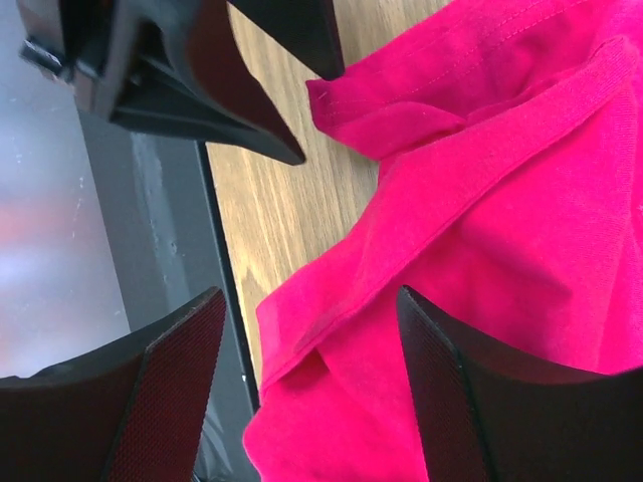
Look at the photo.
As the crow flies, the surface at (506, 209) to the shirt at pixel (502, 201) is 0.3cm.
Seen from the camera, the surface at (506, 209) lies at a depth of 12.1cm.
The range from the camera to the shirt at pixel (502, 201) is 12.1cm.
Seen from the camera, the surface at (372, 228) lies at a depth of 14.2cm.
